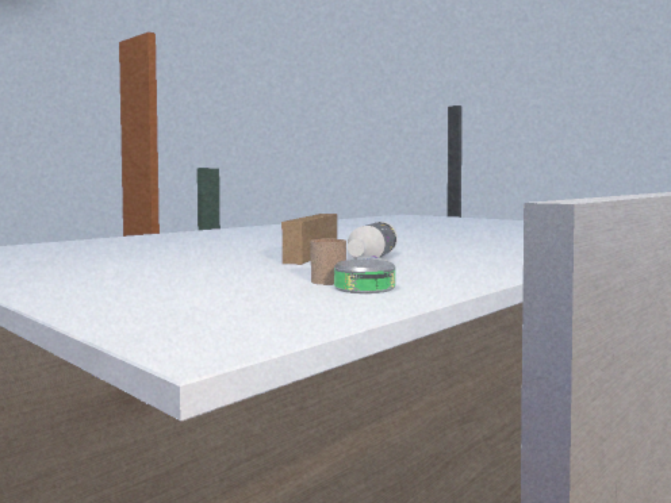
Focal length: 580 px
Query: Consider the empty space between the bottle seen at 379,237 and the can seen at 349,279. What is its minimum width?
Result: approximately 15 cm
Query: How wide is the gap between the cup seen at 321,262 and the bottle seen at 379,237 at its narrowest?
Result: approximately 12 cm
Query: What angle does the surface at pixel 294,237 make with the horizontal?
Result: approximately 90°
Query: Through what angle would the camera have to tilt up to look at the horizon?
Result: approximately 7°
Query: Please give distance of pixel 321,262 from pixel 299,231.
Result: approximately 20 cm
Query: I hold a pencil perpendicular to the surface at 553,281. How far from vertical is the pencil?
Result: approximately 90°
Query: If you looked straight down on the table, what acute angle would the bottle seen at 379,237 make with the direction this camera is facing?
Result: approximately 19°
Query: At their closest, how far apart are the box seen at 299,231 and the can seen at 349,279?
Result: approximately 20 cm
